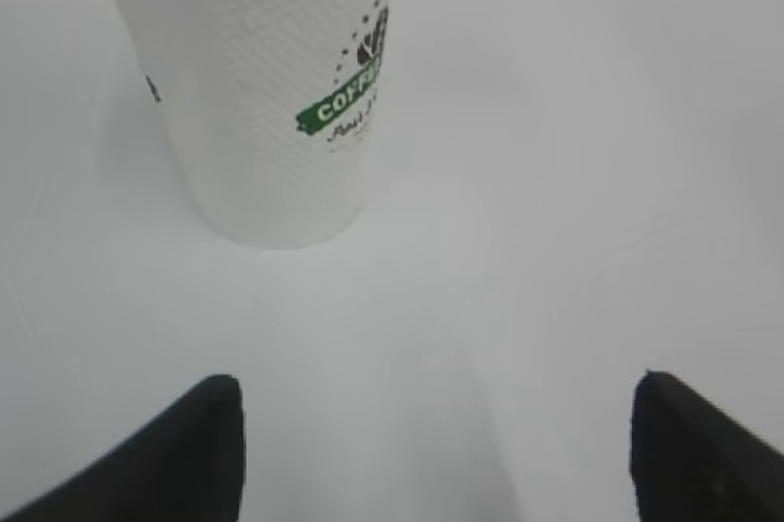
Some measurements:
Q1. In the end effector frame, what up/down move lines me up with the paper cup? (Unit: mm) Tell me briefly.
A1. Around 62 millimeters up, I think.

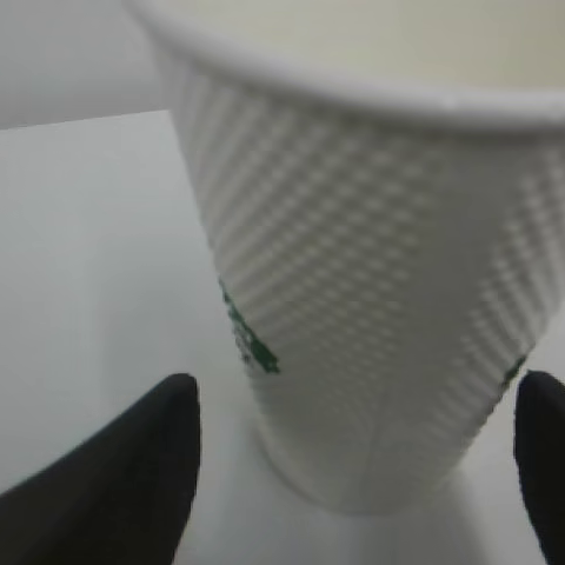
Q2. In the end effector frame, what up/down move lines me up with the cup? (Unit: mm) Tell me briefly.
A2. Around 54 millimeters up, I think.

